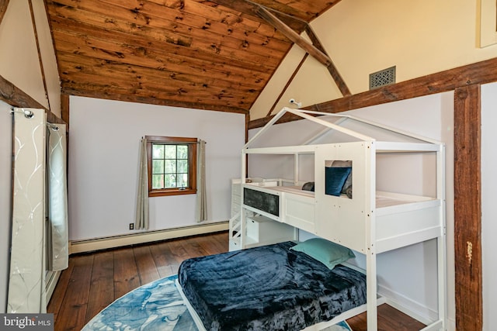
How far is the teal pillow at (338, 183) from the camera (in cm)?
197.1
